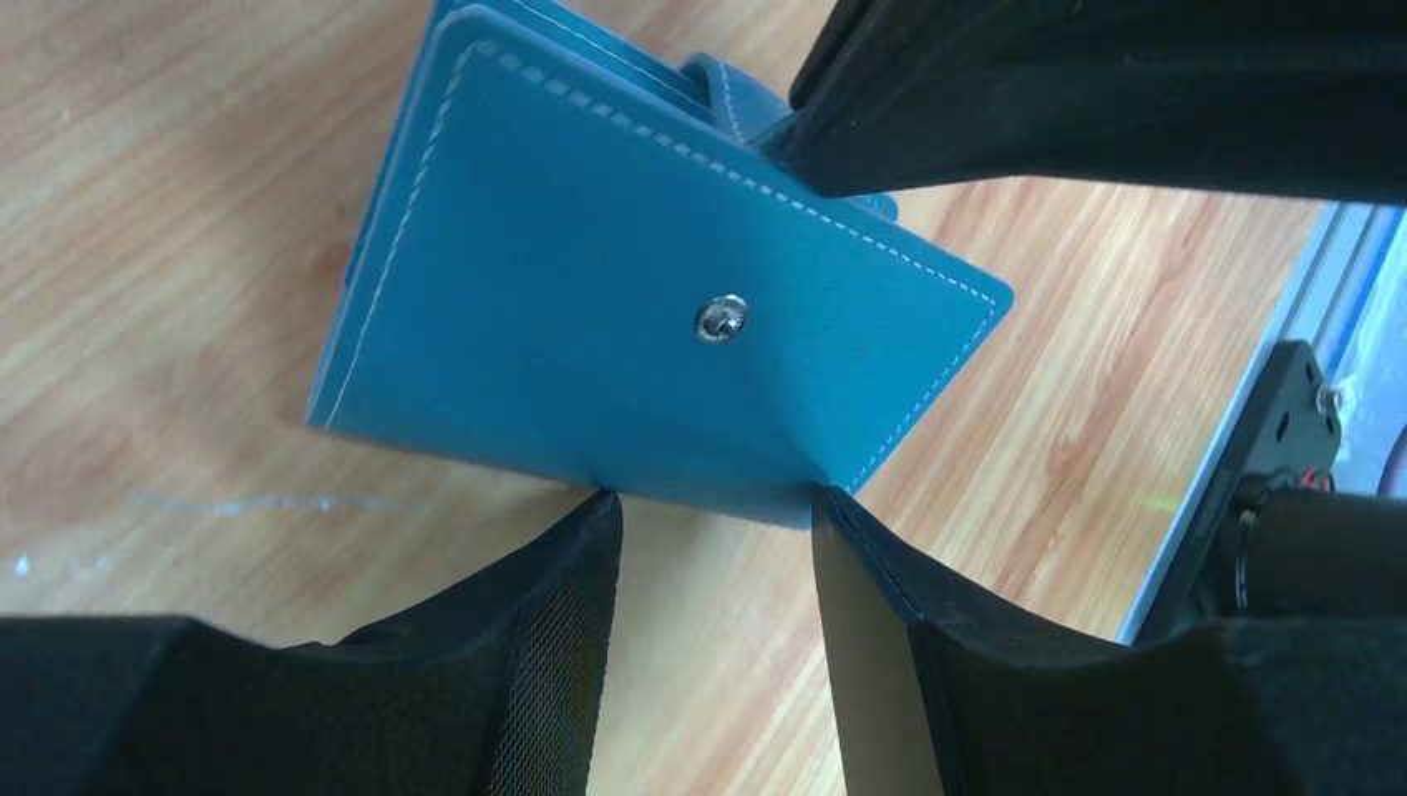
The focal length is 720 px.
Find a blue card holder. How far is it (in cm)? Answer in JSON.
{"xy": [583, 219], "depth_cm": 9.7}
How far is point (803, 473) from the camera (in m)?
0.14
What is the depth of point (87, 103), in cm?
10.6
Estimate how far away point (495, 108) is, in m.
0.09
